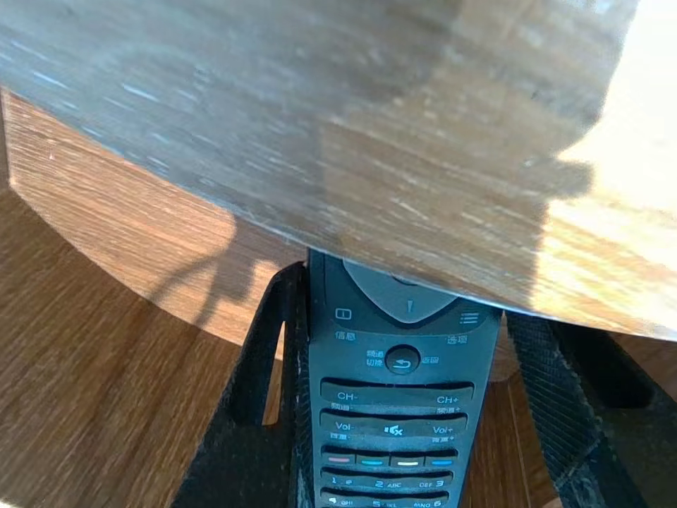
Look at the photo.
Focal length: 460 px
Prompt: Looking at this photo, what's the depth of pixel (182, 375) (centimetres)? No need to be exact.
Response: 22

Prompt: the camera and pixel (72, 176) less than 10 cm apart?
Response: No

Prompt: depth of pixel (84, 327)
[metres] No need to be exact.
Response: 0.20

